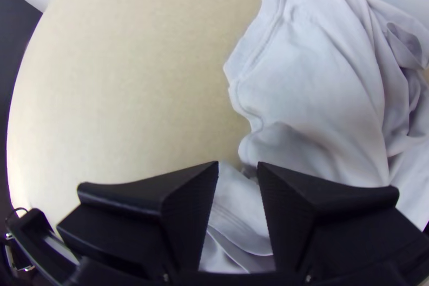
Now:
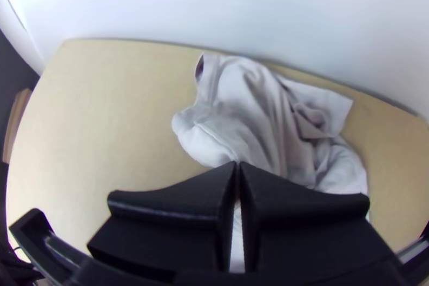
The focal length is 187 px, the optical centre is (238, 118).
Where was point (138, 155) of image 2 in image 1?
[162, 67]
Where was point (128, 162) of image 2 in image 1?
[146, 78]
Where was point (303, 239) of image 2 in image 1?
on the gripper
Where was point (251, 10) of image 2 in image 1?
out of view
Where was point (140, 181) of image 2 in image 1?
[163, 106]
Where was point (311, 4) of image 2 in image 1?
out of view
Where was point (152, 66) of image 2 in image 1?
out of view
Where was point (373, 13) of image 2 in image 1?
out of view
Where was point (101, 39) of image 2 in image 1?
out of view
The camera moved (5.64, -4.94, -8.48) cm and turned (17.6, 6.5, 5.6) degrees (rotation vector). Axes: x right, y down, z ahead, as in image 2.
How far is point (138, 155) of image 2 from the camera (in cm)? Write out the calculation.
Same point in image 1: (162, 67)
Lens distortion: too large to triangulate
Depth by eye ≈ 26.3 cm
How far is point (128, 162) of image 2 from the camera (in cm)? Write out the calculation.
Same point in image 1: (146, 78)
Lens distortion: too large to triangulate
Depth by eye ≈ 25.7 cm
